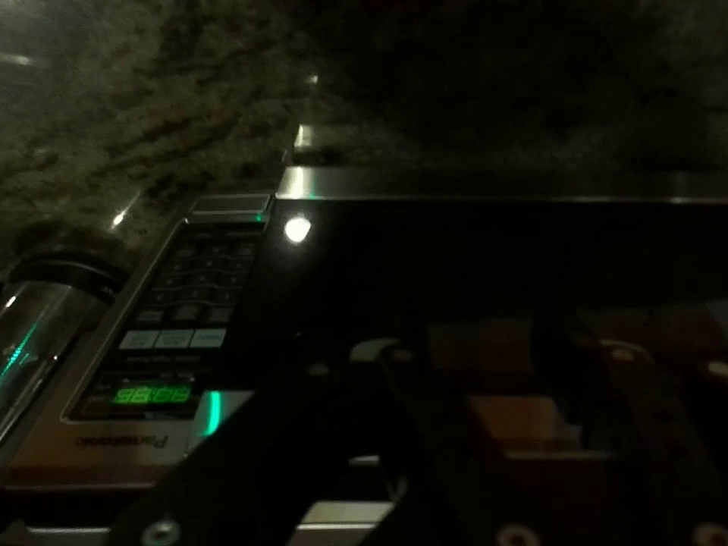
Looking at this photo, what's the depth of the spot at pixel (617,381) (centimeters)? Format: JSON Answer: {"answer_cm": 11.5}
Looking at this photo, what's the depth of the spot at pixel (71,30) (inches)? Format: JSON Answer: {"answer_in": 17.0}
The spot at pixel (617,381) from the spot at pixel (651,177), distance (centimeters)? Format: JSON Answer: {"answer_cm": 39.1}
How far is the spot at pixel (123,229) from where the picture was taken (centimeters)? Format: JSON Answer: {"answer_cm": 53.6}
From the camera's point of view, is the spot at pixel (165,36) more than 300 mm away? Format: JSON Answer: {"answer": true}
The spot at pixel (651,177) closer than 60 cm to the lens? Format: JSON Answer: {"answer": true}
